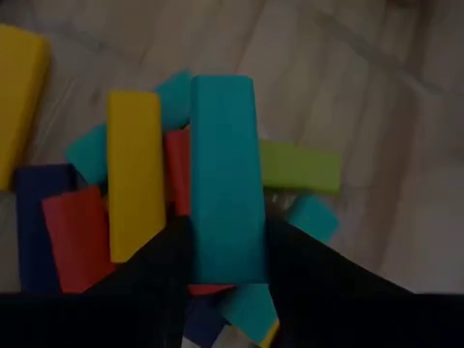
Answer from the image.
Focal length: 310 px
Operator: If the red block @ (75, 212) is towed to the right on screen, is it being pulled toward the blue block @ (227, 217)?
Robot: yes
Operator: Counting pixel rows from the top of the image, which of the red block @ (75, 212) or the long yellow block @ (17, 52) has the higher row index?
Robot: the red block
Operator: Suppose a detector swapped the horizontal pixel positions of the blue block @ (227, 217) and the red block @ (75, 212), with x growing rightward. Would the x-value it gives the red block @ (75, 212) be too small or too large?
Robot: too large
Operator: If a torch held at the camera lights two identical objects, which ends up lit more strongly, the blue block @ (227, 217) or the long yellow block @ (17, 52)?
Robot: the blue block
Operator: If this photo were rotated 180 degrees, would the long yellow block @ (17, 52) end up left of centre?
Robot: no
